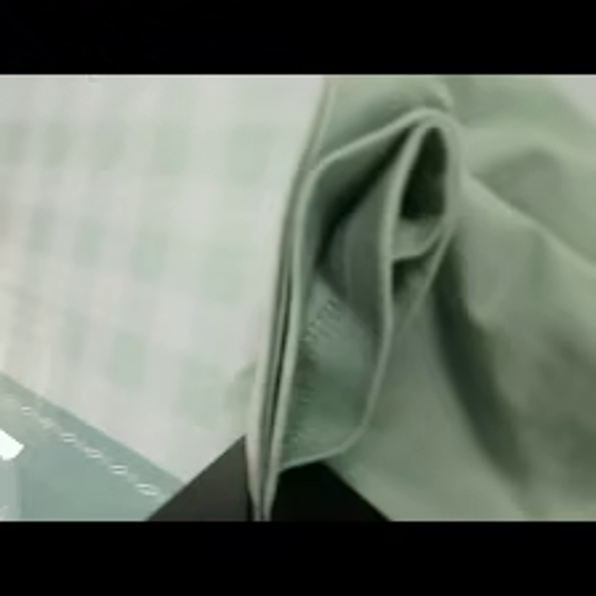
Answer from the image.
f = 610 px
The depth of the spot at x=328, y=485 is 0.150 m.
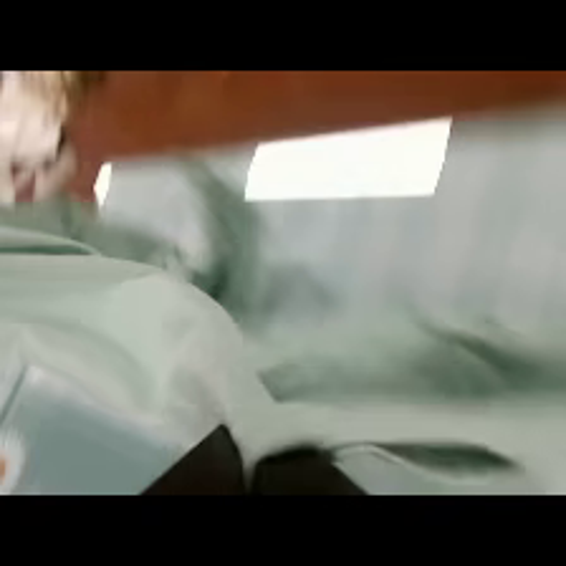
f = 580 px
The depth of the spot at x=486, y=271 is 0.516 m.
